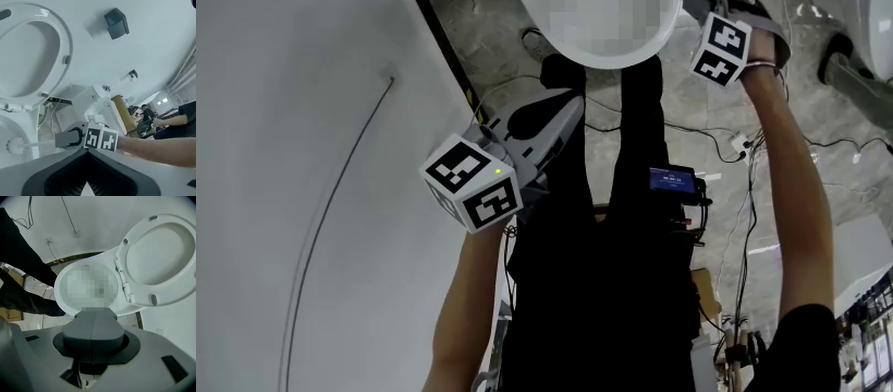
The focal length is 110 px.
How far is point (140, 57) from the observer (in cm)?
149.1

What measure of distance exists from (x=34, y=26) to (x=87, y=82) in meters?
1.18

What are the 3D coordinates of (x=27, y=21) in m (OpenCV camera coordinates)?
(-0.190, -0.210, 0.234)

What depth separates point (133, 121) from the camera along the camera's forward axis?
2716mm

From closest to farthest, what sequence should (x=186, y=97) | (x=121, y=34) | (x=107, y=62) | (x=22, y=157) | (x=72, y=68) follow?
1. (x=22, y=157)
2. (x=121, y=34)
3. (x=72, y=68)
4. (x=107, y=62)
5. (x=186, y=97)

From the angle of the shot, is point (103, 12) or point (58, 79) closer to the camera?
point (58, 79)

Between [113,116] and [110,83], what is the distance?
0.68m

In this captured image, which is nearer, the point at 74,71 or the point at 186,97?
the point at 74,71

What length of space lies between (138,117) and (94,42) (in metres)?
2.77

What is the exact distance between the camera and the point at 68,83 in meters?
1.22

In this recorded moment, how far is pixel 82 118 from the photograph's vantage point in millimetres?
1234

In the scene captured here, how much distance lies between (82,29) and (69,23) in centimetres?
11.6

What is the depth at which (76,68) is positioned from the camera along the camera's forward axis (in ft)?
3.46

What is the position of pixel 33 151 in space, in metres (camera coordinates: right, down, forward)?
(-0.284, 0.247, 0.440)

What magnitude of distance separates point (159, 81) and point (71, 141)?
4149 mm

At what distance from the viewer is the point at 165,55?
1.86 metres

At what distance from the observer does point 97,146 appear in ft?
0.91

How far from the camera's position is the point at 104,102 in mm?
1404

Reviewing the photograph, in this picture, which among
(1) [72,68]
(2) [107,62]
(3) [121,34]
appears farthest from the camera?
(2) [107,62]

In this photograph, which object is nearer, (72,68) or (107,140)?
(107,140)

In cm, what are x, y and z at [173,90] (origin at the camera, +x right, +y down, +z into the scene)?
(387.1, -33.1, 529.6)

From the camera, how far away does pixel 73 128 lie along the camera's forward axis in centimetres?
38.5

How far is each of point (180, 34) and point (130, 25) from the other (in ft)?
4.01
